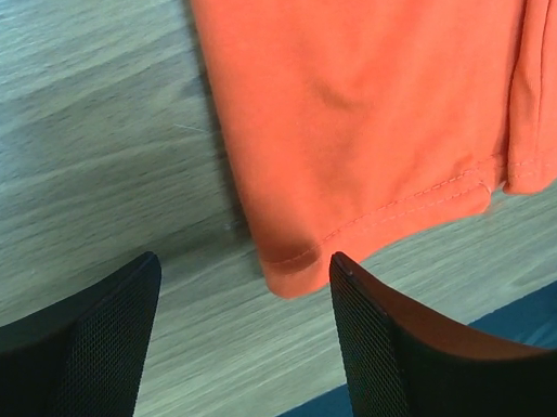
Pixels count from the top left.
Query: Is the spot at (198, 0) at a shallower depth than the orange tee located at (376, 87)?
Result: yep
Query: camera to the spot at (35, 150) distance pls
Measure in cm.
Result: 11.8
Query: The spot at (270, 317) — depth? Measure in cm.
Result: 19.1
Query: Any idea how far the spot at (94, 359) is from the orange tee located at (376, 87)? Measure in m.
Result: 0.117
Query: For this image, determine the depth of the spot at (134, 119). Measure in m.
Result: 0.124
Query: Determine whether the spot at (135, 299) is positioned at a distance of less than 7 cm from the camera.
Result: nope
